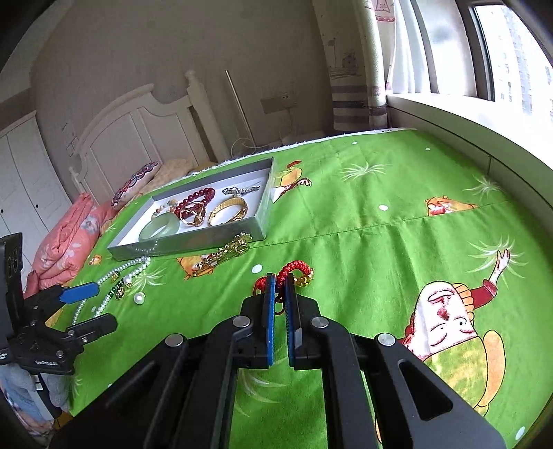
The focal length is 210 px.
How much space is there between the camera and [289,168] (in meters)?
0.358

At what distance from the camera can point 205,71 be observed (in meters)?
0.848

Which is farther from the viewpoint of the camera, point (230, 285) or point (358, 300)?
point (230, 285)

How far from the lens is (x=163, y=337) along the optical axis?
160 millimetres

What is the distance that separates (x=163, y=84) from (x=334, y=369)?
1.367 m

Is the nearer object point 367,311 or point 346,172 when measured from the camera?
point 367,311

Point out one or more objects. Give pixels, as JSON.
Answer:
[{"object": "red braided bracelet", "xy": [294, 265]}]

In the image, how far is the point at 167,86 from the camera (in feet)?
2.905

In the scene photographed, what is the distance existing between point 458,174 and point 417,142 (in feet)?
0.467

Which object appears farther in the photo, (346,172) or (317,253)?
(346,172)

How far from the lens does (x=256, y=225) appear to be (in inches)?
8.44

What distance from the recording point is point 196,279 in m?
0.210

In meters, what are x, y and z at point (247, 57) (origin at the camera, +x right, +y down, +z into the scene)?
(-0.153, -0.854, 0.802)

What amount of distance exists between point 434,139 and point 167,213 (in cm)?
51.6

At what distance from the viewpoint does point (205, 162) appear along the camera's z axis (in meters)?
1.151

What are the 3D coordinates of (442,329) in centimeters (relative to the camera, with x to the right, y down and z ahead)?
(10.9, 6.7, 9.8)

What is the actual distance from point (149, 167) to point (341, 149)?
104.0 cm

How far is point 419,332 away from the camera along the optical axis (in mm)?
105
